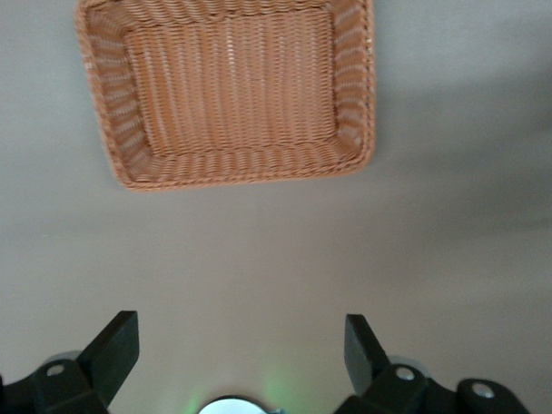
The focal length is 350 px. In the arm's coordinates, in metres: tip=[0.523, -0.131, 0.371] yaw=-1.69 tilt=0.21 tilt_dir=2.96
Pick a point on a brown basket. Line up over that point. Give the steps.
Brown basket: pixel (226, 80)
Where the gripper would land: (259, 178)
Offset right in the image ≈ -0.043 m
Offset up in the image ≈ 0.125 m
Image right, in the arm's axes = (cos(yaw), sin(yaw)) = (cos(-1.69), sin(-1.69)) = (-0.119, -0.993)
Image up, in the arm's axes = (-sin(yaw), cos(yaw)) = (0.993, -0.119)
Move = offset right * image right + offset up * image up = -0.043 * (-0.119, -0.993) + 0.125 * (0.993, -0.119) = (0.129, 0.028) m
Target = tip + move = (0.523, -0.131) + (0.129, 0.028) = (0.652, -0.103) m
Distance to move = sqrt(0.129^2 + 0.028^2) = 0.132 m
Lined up already (within 0.02 m)? 0.132 >= 0.02, so no
